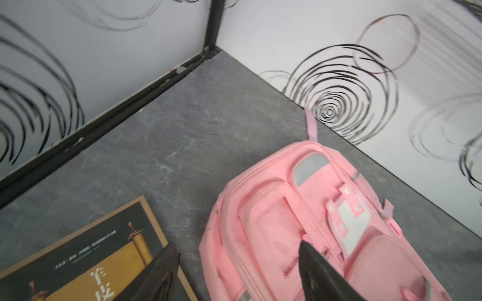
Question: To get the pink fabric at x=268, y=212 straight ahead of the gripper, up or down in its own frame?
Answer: The gripper should go down.

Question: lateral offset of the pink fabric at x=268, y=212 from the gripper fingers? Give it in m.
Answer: 0.044 m to the right, roughly.

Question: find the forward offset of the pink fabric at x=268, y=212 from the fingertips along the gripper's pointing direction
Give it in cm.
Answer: 11.9 cm.

